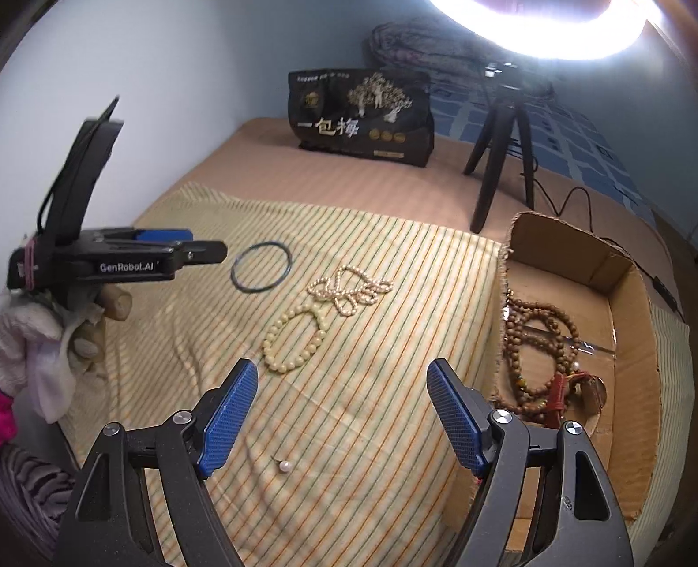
the pearl stud near (283,465) further than 100 mm from cam
Return JSON.
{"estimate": true}

the striped cloth near (193,305) further than 500 mm from cam
Return JSON.
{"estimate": false}

point (160,304) further than 400 mm from cam
Return JSON.
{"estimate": false}

